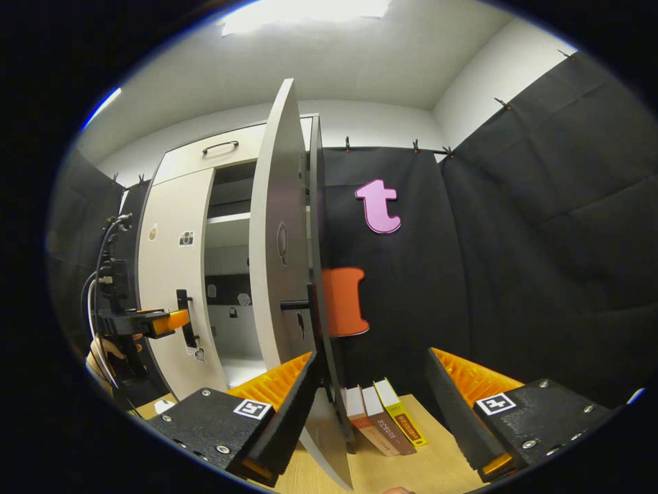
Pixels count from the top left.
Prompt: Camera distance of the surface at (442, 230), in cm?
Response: It's 89.6 centimeters away.

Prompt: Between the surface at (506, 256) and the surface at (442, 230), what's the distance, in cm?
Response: Around 33.2 centimeters, point to point.

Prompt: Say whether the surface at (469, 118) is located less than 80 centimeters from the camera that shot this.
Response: no

